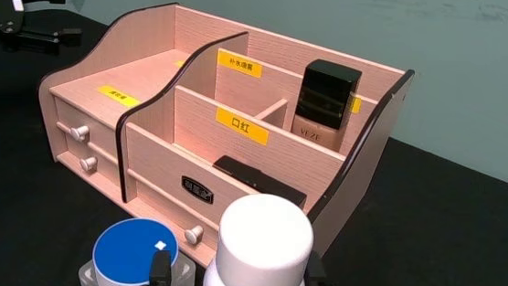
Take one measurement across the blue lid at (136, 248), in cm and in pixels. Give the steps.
Physical span: about 5.0 cm
Edge pixels: (102, 273), (166, 227)
Apparent span = sqrt((166 - 102)^2 + (273 - 227)^2) = 79 px
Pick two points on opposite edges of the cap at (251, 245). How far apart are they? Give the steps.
Physical span: about 3.2 cm
Edge pixels: (219, 237), (307, 259)
Apparent span = sqrt((307 - 219)^2 + (259 - 237)^2) = 91 px
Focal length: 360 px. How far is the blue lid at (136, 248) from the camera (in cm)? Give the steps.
Depth = focal length * physical span / apparent span = 360 * 5.0 / 79 = 22.8 cm
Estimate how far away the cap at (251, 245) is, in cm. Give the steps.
Depth = focal length * physical span / apparent span = 360 * 3.2 / 91 = 12.7 cm
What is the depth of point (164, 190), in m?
0.291
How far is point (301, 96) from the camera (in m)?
0.278
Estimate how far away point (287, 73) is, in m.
0.310
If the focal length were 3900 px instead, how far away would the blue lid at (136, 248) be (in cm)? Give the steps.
Depth = focal length * physical span / apparent span = 3900 * 5.0 / 79 = 246.8 cm
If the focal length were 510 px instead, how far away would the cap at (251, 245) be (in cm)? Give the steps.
Depth = focal length * physical span / apparent span = 510 * 3.2 / 91 = 17.9 cm
